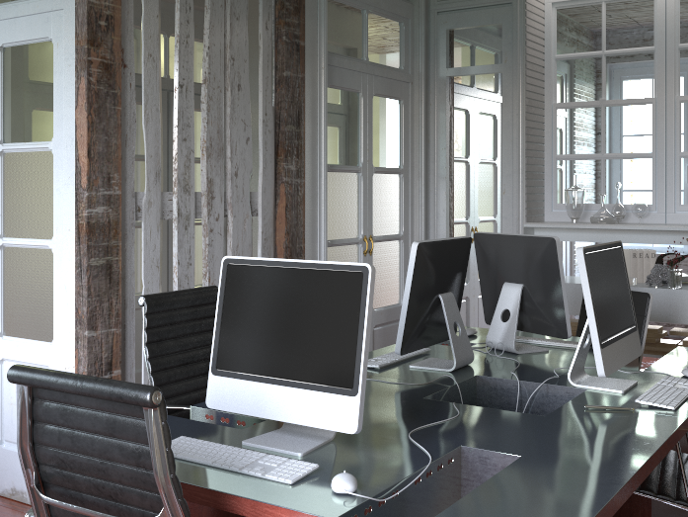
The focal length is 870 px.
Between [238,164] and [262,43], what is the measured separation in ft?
2.04

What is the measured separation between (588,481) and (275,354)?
82cm

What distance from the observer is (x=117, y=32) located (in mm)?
3321

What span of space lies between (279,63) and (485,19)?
5.63 ft

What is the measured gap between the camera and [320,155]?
15.0 feet

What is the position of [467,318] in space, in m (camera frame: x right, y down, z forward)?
(0.89, 0.43, 6.42)

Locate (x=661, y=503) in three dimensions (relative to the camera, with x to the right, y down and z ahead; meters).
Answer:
(1.20, 0.92, 3.45)

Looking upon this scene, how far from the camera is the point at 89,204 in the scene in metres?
3.25

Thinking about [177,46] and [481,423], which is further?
[177,46]

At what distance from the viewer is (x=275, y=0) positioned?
4278 millimetres

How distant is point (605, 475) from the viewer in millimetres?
2117

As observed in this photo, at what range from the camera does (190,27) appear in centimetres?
373

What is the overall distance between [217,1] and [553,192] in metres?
2.67

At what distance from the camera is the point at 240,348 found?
7.79 ft

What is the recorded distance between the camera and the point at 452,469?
2.31 m

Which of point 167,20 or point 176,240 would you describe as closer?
point 176,240

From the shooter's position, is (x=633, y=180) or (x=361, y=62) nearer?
(x=361, y=62)

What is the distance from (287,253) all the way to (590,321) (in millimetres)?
1864

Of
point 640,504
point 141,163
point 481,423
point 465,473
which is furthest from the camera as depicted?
point 141,163

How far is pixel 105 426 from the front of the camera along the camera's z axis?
1.79 meters

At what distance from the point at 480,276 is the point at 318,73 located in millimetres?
1410

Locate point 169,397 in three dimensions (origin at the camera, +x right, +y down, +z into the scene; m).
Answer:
(-0.62, 0.49, 3.13)

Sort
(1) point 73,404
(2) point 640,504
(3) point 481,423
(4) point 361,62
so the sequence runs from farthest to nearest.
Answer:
(4) point 361,62 > (2) point 640,504 > (3) point 481,423 > (1) point 73,404
